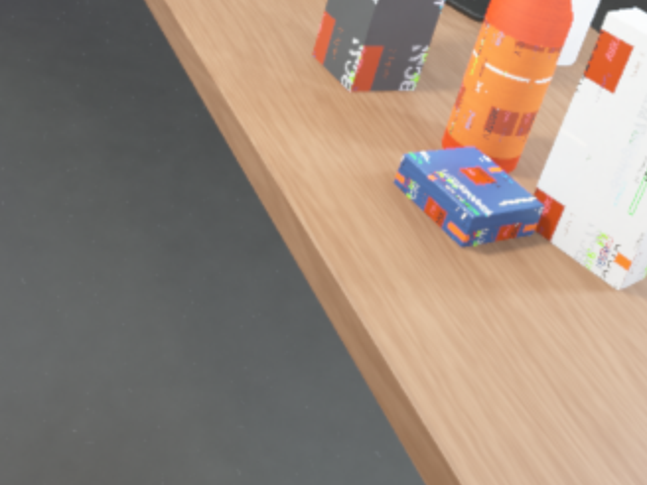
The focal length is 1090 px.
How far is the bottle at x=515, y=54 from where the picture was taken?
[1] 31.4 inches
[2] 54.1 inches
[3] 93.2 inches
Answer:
1
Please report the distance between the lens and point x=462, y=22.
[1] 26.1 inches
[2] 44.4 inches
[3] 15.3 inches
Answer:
2
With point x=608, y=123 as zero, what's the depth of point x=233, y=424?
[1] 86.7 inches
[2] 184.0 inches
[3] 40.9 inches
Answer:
3
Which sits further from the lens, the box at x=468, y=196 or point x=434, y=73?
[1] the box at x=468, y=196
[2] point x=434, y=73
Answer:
2
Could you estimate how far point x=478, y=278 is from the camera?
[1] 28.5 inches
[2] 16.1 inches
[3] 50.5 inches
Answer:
1
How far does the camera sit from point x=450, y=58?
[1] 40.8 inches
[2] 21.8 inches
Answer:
1
